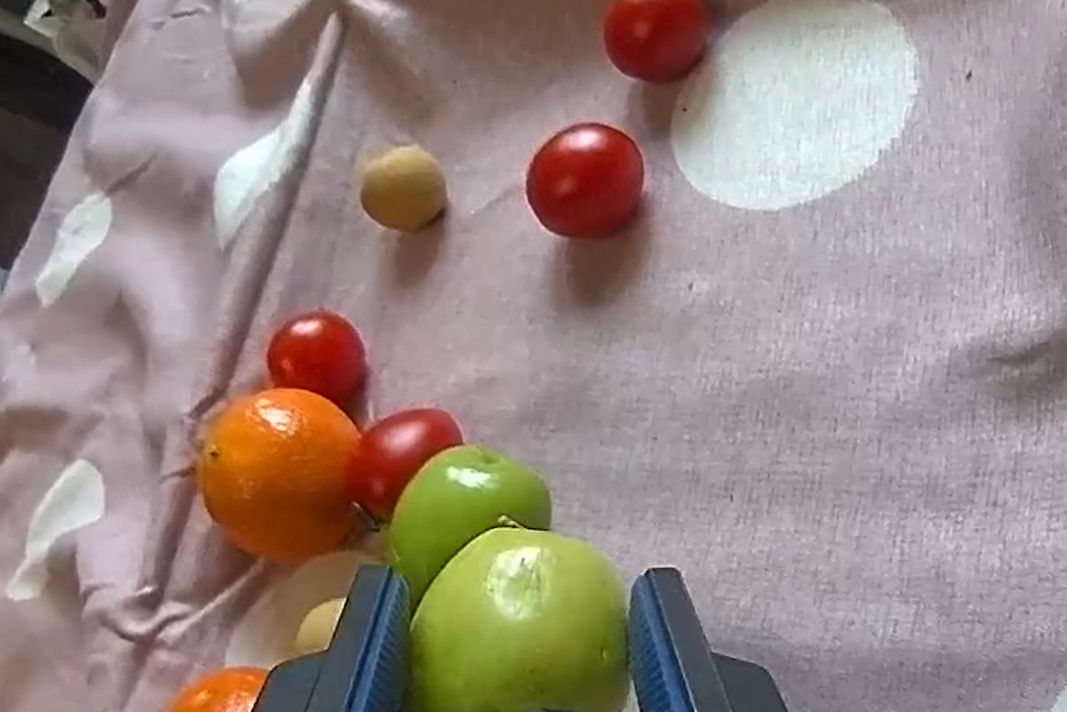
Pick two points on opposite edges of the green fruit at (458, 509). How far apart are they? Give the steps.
Actual span ≈ 3.4 cm
Opposite edges: (388, 549), (530, 469)
Apparent span = √((530 - 388)² + (549 - 469)²) = 163 px
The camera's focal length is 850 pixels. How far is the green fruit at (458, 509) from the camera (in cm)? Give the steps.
Distance from the camera = focal length × actual span / apparent span = 850 × 3.4 / 163 = 17.7 cm
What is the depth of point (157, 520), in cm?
22.5
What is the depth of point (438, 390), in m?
0.228
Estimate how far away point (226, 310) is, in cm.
24.7
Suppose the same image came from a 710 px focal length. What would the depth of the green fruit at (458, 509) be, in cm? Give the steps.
Distance from the camera = focal length × actual span / apparent span = 710 × 3.4 / 163 = 14.8 cm
